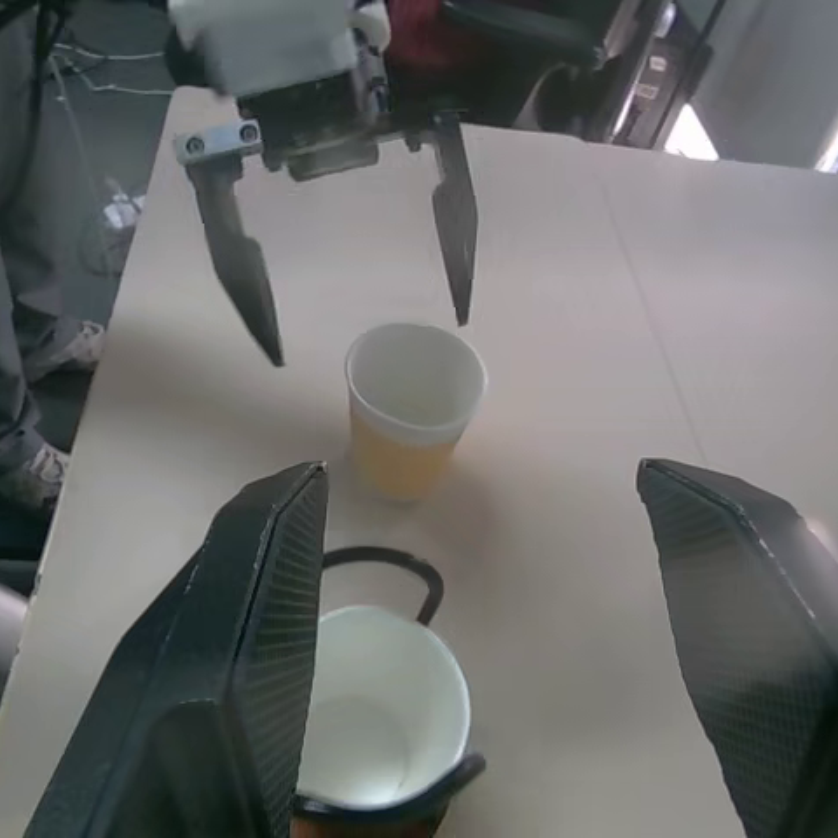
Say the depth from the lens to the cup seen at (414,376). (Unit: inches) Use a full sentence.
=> The cup seen at (414,376) lies at roughly 15.2 inches from the camera.
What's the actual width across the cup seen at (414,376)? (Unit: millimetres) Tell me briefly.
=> The width of the cup seen at (414,376) is 67 millimetres.
